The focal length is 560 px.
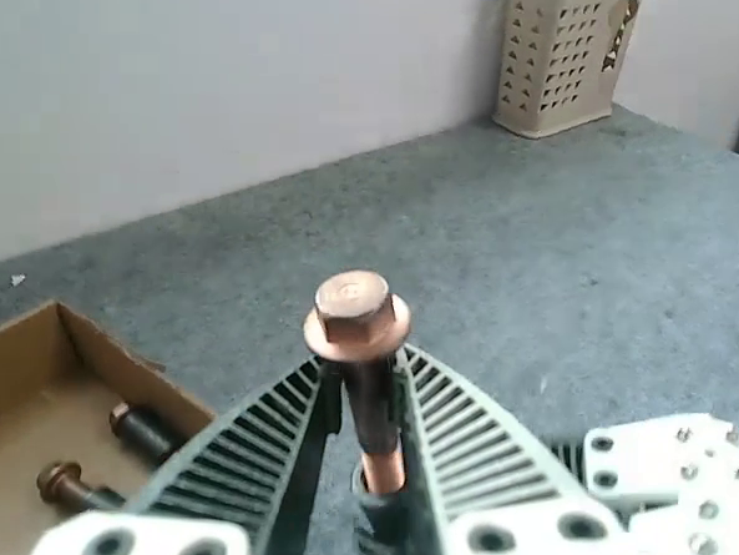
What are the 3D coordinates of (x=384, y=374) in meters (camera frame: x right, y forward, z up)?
(0.003, 0.123, -0.021)

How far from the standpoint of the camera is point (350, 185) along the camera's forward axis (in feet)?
1.680

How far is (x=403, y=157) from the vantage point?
557 mm

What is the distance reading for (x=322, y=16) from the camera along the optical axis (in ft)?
1.543

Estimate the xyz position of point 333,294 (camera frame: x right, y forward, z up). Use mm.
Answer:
(-8, 120, -4)

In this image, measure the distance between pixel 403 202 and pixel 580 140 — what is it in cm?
24.1

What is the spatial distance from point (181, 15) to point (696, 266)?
0.428 metres

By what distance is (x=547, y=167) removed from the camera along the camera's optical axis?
21.67 inches

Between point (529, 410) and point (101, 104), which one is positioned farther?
point (101, 104)

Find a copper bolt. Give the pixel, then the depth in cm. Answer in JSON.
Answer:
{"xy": [357, 317], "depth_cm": 11.4}

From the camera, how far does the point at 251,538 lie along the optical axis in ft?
0.259

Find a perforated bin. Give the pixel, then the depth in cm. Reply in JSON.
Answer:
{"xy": [568, 43], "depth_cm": 55.4}

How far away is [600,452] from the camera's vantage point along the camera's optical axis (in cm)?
15.1

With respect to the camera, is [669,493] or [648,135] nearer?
[669,493]

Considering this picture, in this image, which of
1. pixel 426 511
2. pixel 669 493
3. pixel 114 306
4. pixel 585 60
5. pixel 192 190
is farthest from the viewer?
pixel 585 60

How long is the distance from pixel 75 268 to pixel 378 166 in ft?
0.904

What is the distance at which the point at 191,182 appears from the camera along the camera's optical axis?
486 mm

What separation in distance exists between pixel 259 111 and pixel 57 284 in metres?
0.211

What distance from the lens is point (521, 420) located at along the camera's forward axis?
1.028 ft
